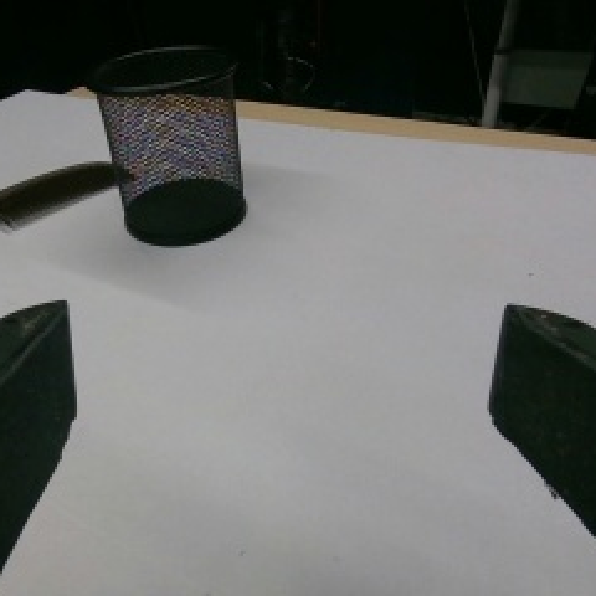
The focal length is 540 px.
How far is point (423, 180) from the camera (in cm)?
37.6
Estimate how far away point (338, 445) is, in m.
0.211
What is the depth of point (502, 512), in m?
0.183
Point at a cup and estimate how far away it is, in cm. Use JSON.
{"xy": [160, 88], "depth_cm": 27.6}
